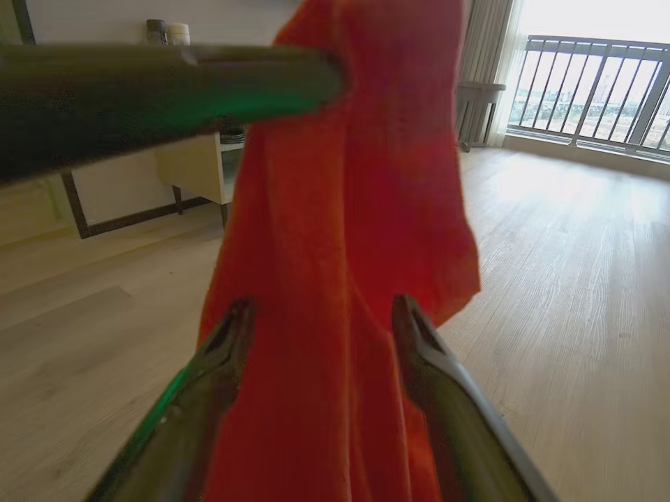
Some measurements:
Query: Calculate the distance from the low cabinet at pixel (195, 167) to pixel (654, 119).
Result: ~3.69 meters
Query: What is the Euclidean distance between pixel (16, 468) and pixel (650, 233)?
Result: ~2.39 meters
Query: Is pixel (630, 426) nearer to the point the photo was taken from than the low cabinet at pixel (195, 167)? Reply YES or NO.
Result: YES
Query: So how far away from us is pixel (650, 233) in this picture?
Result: ~1.67 meters
